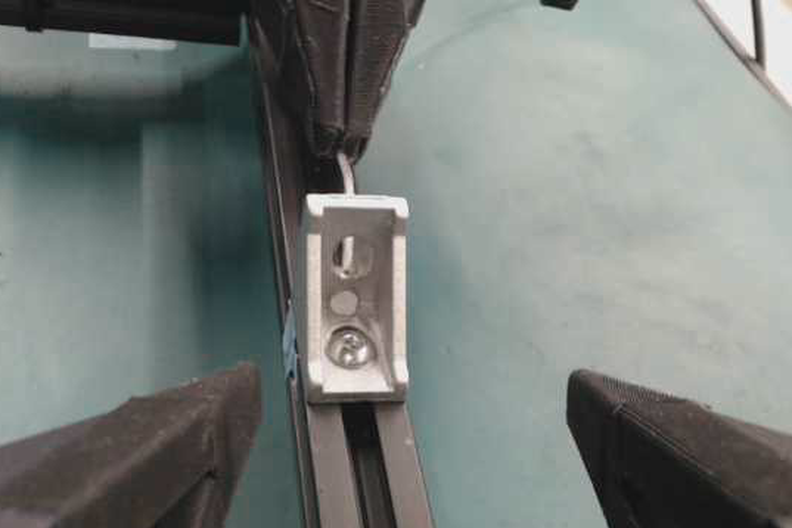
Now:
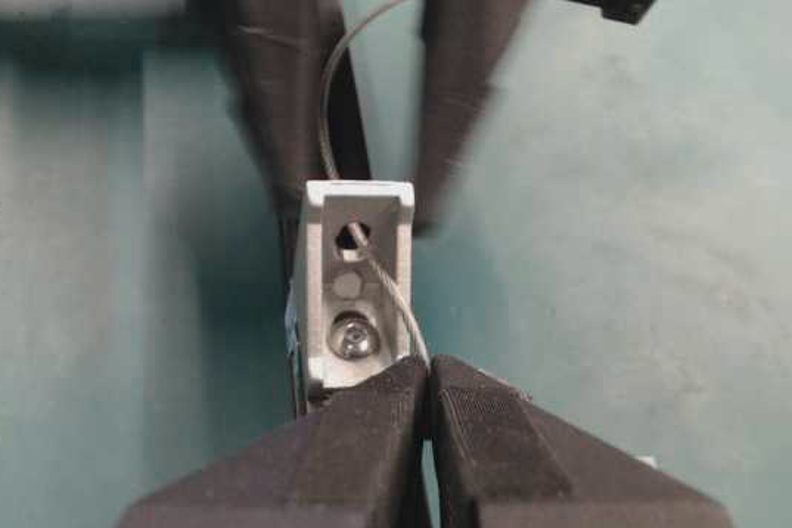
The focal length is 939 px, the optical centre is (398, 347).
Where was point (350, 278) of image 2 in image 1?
[347, 295]
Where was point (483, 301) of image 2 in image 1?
[471, 344]
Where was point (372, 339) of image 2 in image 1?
[369, 350]
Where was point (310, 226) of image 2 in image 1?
[310, 236]
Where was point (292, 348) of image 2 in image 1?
[291, 367]
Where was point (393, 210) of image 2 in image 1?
[389, 222]
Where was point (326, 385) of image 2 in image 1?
[326, 390]
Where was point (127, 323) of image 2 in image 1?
[125, 362]
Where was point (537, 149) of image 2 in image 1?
[518, 212]
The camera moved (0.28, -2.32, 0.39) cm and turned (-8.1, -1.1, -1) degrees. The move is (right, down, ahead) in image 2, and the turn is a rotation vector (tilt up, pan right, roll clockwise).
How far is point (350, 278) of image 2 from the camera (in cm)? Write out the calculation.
In image 1: (347, 295)
Lens distortion: small
With the camera's turn undone = (347, 295) rotated by (8.1, 1.1, 1) degrees = (366, 159)
Parallax in y = 159 - 278 = -119 px
Pixels from centre = 159 - 347 = -188 px
Depth = (focal length · move down - pixels from centre · move ahead) / parallax = (939 · (-2.32) - (-188) · 0.39) / (-119) = (-2178.48 - (-73.32)) / (-119) = -2105.16 / (-119) = 17.7 cm
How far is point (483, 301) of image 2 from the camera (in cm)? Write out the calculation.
In image 1: (471, 344)
Lens distortion: small
With the camera's turn undone = (471, 344) rotated by (8.1, 1.1, 1) degrees = (491, 212)
Parallax in y = 212 - 301 = -89 px
Pixels from centre = 212 - 347 = -135 px
Depth = (focal length · move down - pixels from centre · move ahead) / parallax = (939 · (-2.32) - (-135) · 0.39) / (-89) = (-2178.48 - (-52.65)) / (-89) = -2125.83 / (-89) = 23.9 cm
